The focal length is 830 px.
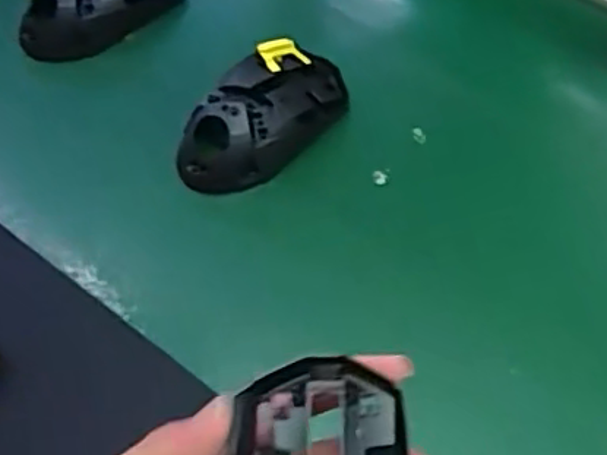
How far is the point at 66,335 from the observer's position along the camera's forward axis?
462 millimetres

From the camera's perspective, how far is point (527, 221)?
18.96 inches

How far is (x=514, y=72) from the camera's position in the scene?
1.744 feet

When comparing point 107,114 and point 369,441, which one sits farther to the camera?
point 107,114

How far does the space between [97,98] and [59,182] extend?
6.8cm

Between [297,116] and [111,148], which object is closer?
[297,116]

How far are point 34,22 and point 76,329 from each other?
23.3 cm

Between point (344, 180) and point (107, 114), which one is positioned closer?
point (344, 180)

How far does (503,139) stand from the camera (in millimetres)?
509

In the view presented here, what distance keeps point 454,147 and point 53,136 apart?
0.30 metres

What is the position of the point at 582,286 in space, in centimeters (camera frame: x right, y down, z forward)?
(15.9, 3.3, 46.1)

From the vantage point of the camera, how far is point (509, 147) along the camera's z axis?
50.6 cm

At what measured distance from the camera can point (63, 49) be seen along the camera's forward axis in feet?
1.88

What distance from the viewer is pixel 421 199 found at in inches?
19.54

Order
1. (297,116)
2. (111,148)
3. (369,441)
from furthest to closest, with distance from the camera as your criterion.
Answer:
1. (111,148)
2. (297,116)
3. (369,441)

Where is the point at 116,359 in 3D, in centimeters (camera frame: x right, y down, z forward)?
(-9.8, 7.0, 45.0)

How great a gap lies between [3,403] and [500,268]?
279 millimetres

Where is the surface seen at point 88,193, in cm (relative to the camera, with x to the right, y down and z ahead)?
(-15.3, -2.4, 62.2)

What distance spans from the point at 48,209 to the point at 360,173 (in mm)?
257

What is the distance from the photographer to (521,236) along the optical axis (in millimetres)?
479

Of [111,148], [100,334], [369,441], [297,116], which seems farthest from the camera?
[111,148]

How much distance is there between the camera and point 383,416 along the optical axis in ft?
0.94

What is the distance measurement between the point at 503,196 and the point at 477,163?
0.03 meters
